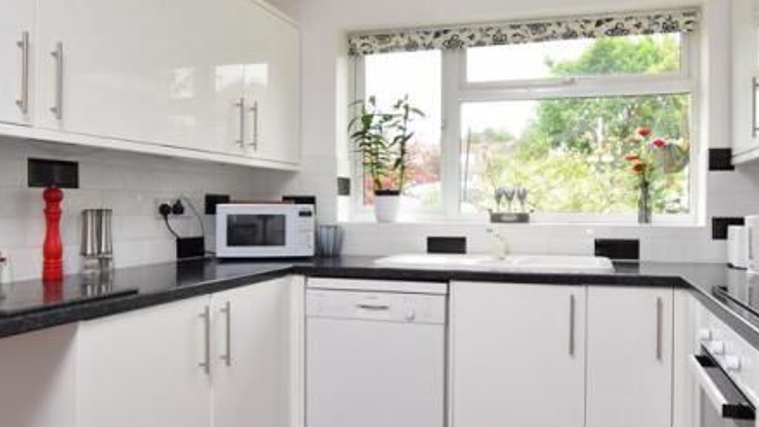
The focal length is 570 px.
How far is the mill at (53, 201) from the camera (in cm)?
178.3
